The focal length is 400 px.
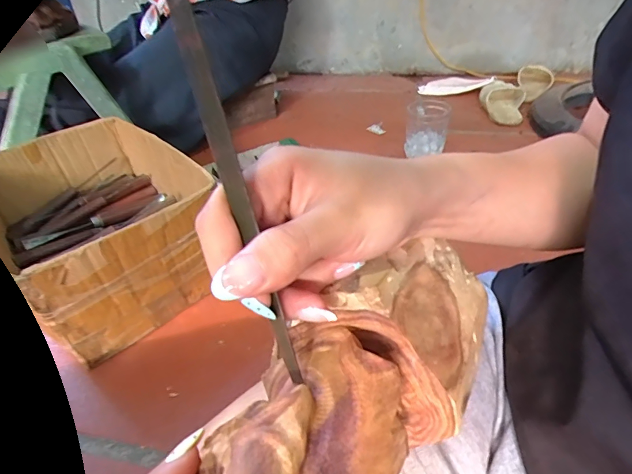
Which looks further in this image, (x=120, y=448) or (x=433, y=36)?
(x=433, y=36)

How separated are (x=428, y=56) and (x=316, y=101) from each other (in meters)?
0.435

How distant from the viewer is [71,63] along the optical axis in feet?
1.980

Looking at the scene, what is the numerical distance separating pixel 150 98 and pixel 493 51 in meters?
0.992

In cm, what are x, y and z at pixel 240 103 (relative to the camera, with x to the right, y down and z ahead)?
(-17.6, -31.2, 92.5)

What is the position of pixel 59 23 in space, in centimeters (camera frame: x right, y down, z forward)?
(-40.2, -33.5, 62.1)

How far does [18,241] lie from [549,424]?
2.155 ft

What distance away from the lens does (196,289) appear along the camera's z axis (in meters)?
0.524

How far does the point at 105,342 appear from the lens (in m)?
0.463

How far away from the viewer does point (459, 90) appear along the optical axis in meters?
1.110

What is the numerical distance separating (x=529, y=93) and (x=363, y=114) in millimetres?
442

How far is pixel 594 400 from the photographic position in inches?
7.10

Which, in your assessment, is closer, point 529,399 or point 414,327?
point 414,327

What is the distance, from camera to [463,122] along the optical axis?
968 millimetres

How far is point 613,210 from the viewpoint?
0.187m

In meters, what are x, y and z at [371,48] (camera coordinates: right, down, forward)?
(0.174, -0.591, 1.237)

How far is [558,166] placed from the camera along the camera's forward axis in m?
0.264

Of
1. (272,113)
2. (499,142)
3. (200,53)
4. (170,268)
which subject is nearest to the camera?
(170,268)

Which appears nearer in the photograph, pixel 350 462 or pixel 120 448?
pixel 350 462

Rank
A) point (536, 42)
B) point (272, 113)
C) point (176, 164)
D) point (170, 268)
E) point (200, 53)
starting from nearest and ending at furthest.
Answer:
1. point (170, 268)
2. point (176, 164)
3. point (200, 53)
4. point (272, 113)
5. point (536, 42)

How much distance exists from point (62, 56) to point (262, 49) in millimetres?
414

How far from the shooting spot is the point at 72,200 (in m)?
0.612

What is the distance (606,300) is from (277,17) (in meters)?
0.912
